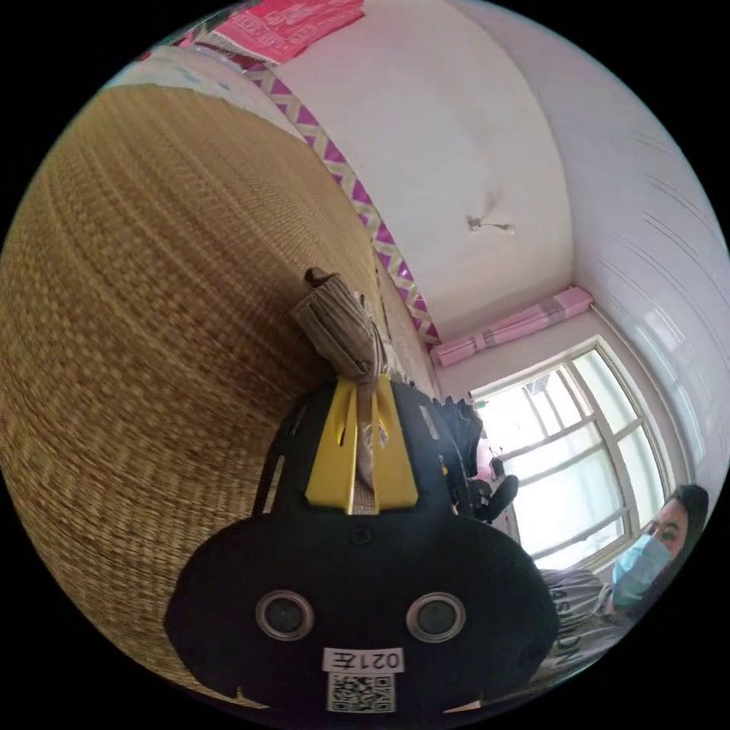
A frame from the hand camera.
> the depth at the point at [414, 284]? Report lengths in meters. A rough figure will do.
Around 2.80 m.
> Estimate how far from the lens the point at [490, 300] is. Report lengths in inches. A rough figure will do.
Its depth is about 117 in.
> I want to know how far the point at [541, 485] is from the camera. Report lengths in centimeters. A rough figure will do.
Looks like 195 cm.
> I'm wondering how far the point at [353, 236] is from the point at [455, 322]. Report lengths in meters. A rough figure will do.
They're about 2.57 m apart.
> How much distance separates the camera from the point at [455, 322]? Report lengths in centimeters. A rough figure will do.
About 330 cm.
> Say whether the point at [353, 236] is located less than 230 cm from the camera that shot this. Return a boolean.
true
